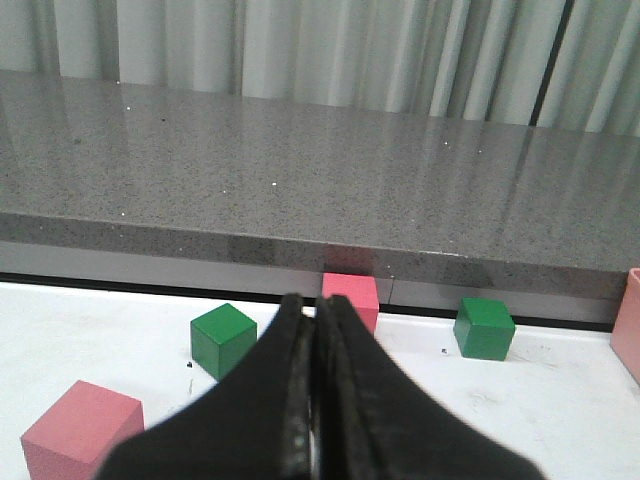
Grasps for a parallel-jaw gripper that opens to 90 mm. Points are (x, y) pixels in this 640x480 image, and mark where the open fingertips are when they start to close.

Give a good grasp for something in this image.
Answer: [[445, 330], [516, 336]]

